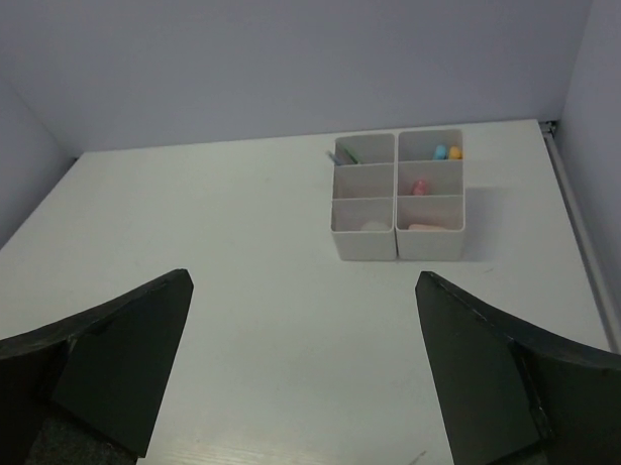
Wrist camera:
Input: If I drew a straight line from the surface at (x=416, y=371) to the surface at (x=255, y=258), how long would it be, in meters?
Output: 0.317 m
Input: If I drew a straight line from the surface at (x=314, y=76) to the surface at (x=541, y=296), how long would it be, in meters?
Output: 0.557 m
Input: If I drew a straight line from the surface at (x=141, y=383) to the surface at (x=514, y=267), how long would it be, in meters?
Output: 0.560 m
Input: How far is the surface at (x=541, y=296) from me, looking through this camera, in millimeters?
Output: 521 mm
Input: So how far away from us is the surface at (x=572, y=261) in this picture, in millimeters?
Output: 543 mm
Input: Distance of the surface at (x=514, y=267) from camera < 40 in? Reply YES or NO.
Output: YES
